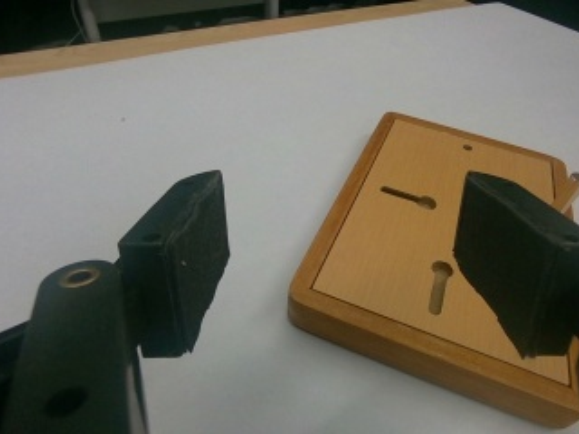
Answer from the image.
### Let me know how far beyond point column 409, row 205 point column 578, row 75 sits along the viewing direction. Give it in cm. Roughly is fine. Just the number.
19

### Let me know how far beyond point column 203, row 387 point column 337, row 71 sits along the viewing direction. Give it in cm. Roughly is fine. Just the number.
21

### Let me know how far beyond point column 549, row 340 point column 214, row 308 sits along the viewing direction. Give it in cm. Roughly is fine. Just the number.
10

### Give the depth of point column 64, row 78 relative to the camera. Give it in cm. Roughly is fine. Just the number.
33

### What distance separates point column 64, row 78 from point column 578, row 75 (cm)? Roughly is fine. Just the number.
50

